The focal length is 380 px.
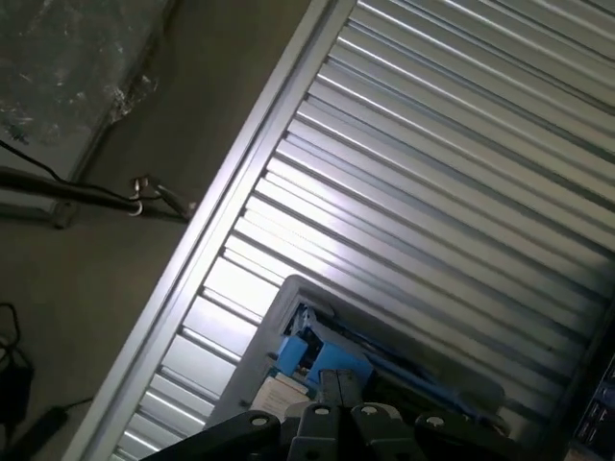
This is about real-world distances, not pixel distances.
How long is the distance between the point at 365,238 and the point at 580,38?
0.271 metres

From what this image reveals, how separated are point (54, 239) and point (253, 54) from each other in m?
0.850

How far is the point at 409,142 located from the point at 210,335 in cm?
24.8

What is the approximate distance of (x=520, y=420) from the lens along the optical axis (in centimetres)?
32.7

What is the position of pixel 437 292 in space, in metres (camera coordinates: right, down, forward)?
(0.115, 0.051, 0.332)

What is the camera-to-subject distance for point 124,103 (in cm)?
109.7

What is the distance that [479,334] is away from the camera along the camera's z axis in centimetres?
32.9

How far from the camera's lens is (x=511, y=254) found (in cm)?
33.2

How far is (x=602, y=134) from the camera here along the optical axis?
0.337 metres

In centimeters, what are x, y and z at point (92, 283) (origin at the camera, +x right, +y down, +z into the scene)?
(-65.9, 15.1, 115.5)

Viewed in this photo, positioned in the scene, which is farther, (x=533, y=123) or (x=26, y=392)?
(x=26, y=392)

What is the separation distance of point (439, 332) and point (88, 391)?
3.884 ft

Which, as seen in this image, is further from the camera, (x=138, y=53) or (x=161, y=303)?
(x=138, y=53)

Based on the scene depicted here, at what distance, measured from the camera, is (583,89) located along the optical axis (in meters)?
0.340

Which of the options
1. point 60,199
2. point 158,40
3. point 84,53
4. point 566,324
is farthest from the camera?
point 158,40

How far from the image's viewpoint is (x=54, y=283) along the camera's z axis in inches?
45.70

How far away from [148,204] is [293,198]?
0.295m

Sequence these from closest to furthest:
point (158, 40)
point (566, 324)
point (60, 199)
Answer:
point (566, 324) → point (60, 199) → point (158, 40)

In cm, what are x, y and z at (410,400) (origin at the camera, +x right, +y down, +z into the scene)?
(4.9, 7.7, 17.5)

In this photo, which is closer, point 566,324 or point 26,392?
point 566,324

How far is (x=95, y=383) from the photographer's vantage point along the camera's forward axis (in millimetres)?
1134

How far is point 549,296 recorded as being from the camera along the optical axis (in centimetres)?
33.0

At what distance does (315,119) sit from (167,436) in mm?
312
